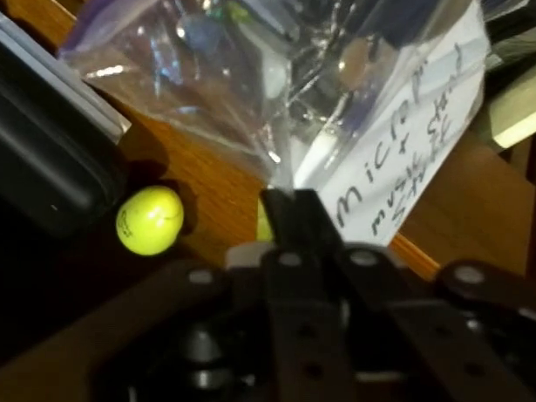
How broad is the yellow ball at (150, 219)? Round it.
~2 inches.
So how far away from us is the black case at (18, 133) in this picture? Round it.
~12 inches.
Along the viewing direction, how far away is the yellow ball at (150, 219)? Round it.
~14 inches.
